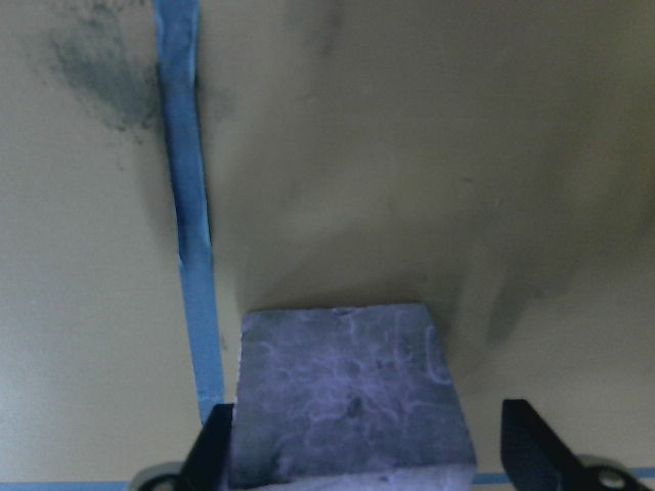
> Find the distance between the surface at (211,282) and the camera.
Around 15.1cm.
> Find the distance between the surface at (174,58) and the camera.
Around 11.3cm.
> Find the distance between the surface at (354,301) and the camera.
Around 16.0cm.
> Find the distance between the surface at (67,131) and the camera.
Around 12.1cm.
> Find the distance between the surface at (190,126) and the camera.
Around 12.2cm.
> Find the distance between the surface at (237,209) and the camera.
Around 13.7cm.
